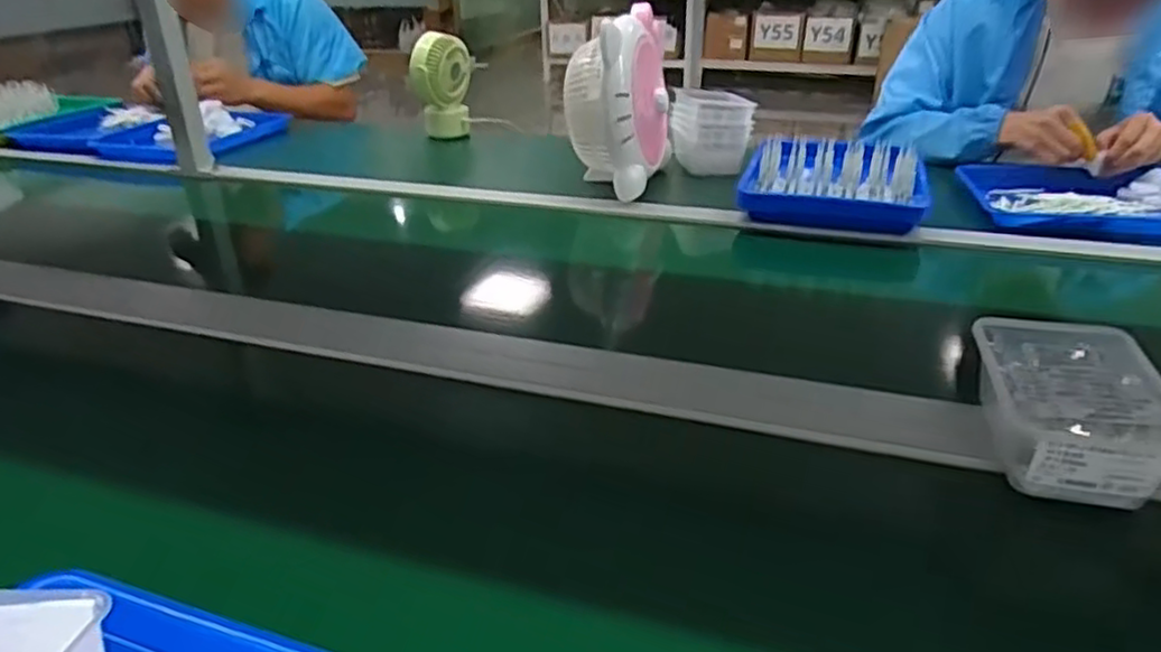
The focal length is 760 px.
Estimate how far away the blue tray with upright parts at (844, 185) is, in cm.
106.9
